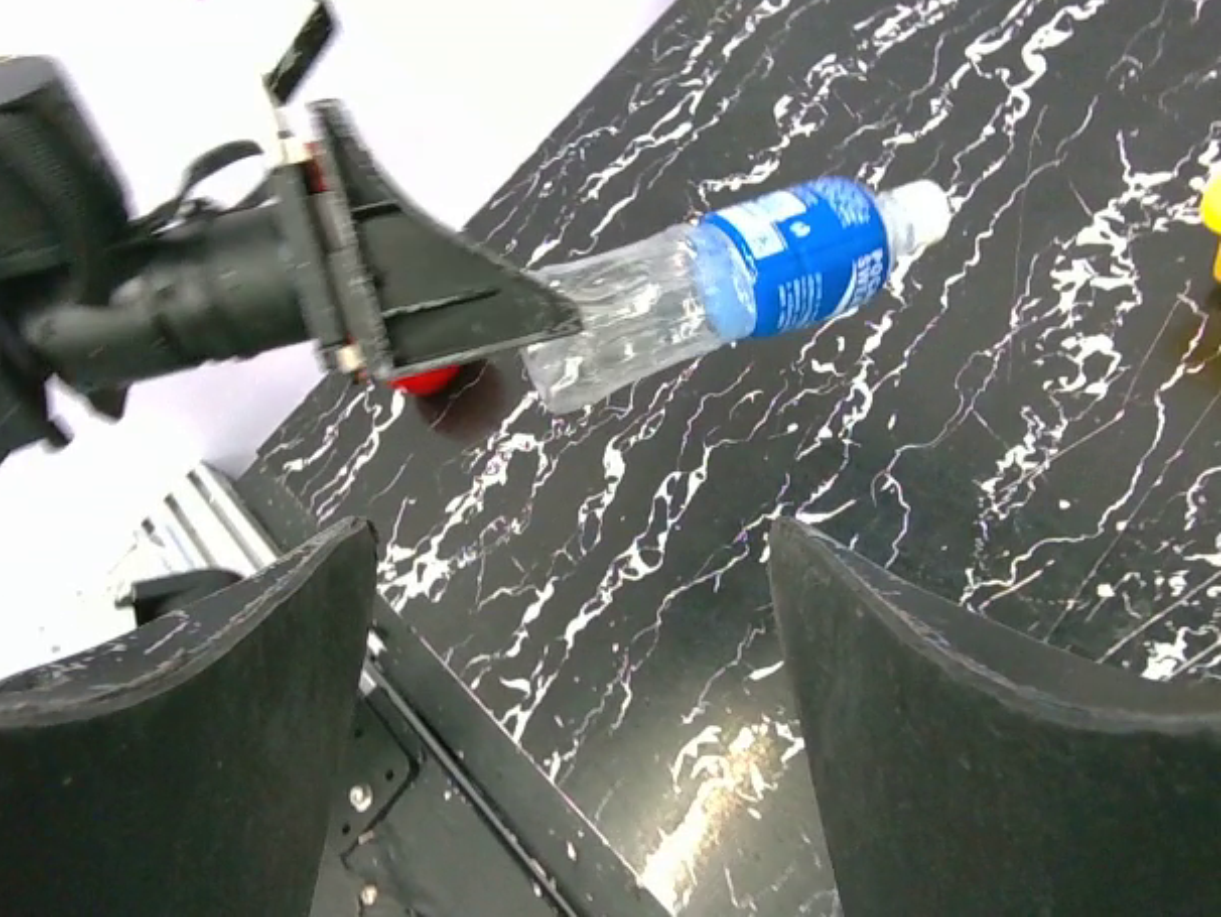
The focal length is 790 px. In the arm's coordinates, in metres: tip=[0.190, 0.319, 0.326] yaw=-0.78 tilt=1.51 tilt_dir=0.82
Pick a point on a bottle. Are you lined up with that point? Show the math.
Bottle: pixel (774, 263)
Spot straight below the gripper: (867, 825)
Offset right in the picture ~ 0.036 m (measured parallel to the ground, though from here the point appears left of the landing spot)
Offset up in the picture ~ 0.174 m
Picture right, in the arm's axes = (cos(yaw), sin(yaw)) = (cos(-0.78), sin(-0.78)) = (0.711, -0.703)
Picture up, in the arm's axes = (-sin(yaw), cos(yaw)) = (0.703, 0.711)
Move = offset right * picture right + offset up * picture up = 0.036 * (0.711, -0.703) + 0.174 * (0.703, 0.711) = (0.148, 0.098) m
Goal = tip + move = (0.190, 0.319) + (0.148, 0.098) = (0.338, 0.417) m
Distance to move = sqrt(0.148**2 + 0.098**2) = 0.178 m
Lined up (within 0.02 m)? 0.178 >= 0.02, so no
